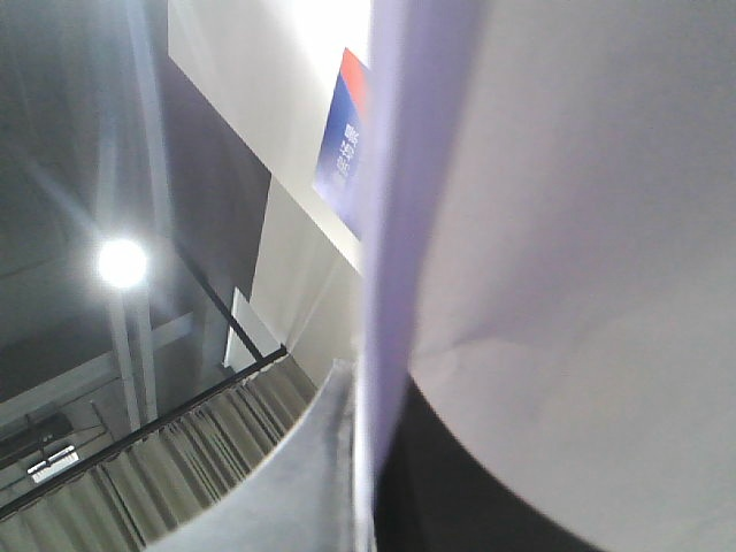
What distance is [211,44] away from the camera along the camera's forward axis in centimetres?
214.6

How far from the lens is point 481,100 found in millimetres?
288

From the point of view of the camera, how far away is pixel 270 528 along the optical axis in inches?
2.41

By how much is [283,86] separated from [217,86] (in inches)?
18.81

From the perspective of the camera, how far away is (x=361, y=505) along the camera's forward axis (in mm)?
110

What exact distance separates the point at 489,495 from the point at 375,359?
0.125 ft

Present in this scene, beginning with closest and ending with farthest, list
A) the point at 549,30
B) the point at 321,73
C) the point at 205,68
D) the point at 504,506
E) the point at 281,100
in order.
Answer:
the point at 504,506
the point at 549,30
the point at 321,73
the point at 281,100
the point at 205,68

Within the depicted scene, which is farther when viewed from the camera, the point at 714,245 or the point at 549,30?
the point at 549,30

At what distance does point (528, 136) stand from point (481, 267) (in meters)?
0.073

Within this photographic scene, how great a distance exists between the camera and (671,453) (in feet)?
1.034

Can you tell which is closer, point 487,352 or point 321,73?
point 487,352

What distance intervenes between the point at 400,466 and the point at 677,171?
0.740 ft

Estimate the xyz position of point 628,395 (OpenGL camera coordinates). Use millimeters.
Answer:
(148, -77, -323)

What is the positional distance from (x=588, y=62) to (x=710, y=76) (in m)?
0.051

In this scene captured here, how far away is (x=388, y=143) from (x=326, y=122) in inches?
61.64

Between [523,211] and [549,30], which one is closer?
[549,30]

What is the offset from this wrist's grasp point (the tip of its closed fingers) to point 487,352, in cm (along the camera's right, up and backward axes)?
(6.7, -2.3, -19.5)

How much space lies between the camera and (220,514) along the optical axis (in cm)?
6.5

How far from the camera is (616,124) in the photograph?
265 mm

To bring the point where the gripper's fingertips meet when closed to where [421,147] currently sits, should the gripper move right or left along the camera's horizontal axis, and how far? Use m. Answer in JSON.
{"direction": "right", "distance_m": 0.021}

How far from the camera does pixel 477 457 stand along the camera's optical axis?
46.5 cm

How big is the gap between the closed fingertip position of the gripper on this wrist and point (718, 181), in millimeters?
201

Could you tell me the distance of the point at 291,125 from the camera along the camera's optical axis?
76.67 inches

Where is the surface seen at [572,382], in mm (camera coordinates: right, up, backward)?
(120, -73, -332)

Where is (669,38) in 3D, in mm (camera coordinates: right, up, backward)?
(126, 91, -238)

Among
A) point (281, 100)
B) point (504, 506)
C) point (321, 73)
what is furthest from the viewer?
point (281, 100)

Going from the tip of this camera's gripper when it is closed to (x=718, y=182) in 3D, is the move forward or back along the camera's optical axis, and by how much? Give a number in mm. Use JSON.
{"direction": "forward", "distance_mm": 121}
